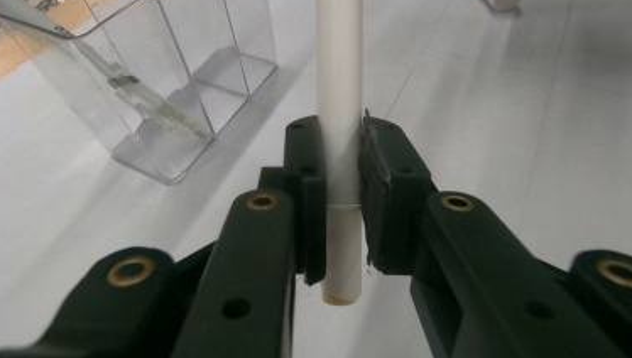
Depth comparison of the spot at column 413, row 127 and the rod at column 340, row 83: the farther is the spot at column 413, row 127.
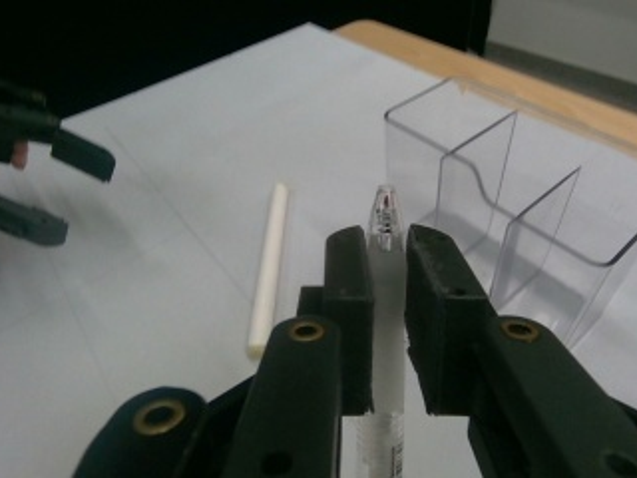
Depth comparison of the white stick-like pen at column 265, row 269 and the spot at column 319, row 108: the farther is the spot at column 319, row 108.
